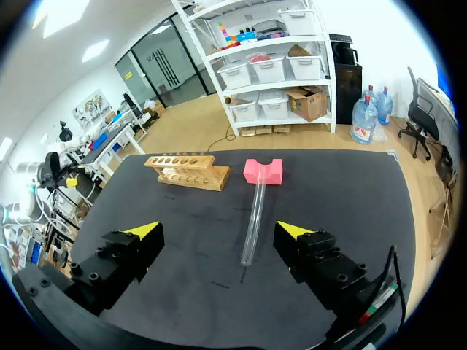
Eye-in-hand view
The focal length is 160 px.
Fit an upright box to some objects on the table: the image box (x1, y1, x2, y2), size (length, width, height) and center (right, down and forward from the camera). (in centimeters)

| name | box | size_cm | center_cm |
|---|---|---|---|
| pink block | [243, 159, 282, 185] | [8.2, 4.3, 4.2] | [6.9, -0.4, 33.9] |

